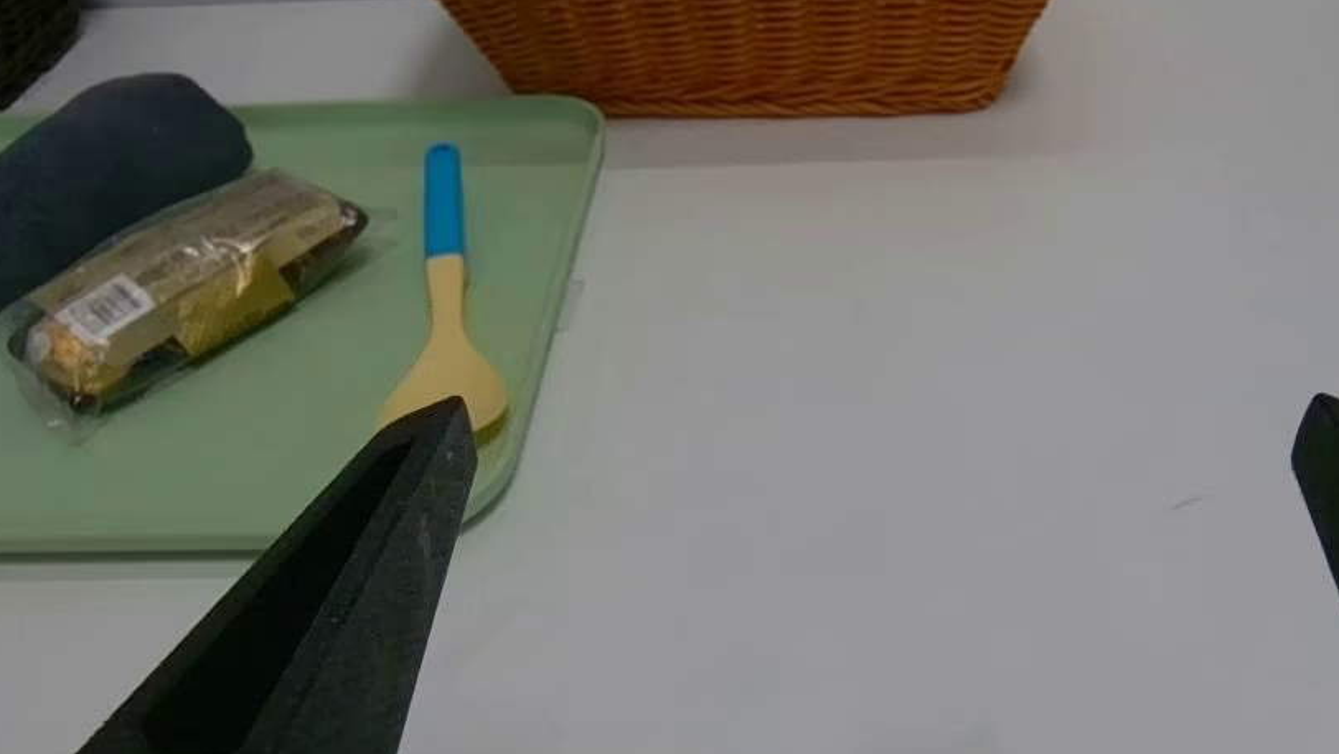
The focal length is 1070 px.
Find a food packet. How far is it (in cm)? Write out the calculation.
Position in the image: (211, 266)
Opposite edges: (20, 382), (331, 194)
Size in pixels = √((331 − 20)² + (382 − 194)²) = 363 px
Real size ≈ 11.8 cm
Depth = focal length × real size ÷ size in pixels = 1070 × 11.8 ÷ 363 = 34.8 cm
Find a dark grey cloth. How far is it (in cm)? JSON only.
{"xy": [145, 142], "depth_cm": 41.1}
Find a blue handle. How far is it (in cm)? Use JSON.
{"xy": [446, 175], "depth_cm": 41.7}
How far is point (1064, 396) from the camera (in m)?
0.343
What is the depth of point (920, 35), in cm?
44.8
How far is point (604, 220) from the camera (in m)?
0.431
